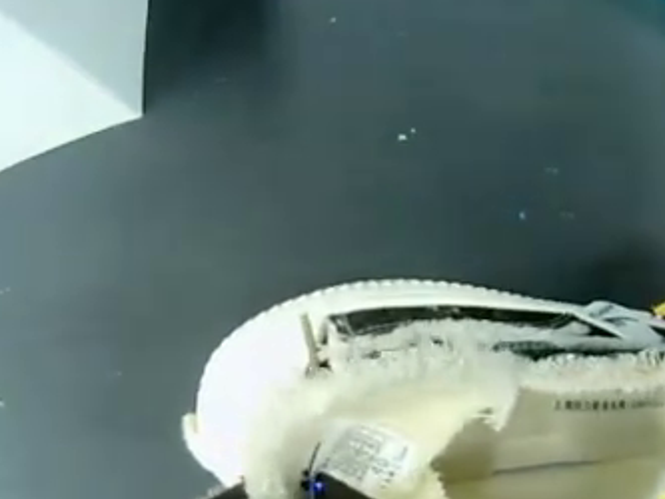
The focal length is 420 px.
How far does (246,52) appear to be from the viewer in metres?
0.215

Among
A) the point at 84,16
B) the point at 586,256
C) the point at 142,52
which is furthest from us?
the point at 142,52

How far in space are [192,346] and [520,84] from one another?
0.223 meters

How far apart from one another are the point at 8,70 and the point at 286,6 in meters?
0.152

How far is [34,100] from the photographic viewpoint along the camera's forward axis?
0.534 feet

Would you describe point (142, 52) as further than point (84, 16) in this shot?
Yes

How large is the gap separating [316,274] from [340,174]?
5.0cm

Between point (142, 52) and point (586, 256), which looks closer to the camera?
point (586, 256)

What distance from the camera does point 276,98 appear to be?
0.690 ft

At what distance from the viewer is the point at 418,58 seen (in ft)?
0.689

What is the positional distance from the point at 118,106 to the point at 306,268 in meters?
0.133

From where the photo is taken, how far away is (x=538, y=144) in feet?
0.661

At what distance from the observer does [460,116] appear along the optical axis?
205 mm

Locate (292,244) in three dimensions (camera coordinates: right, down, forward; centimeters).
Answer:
(-1.9, -0.2, 20.0)

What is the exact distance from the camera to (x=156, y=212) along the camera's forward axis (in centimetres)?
20.6

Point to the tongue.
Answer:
(368, 450)

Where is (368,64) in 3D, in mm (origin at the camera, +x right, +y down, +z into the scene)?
(21, -99, 211)

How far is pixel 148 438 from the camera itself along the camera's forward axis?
19.2 cm
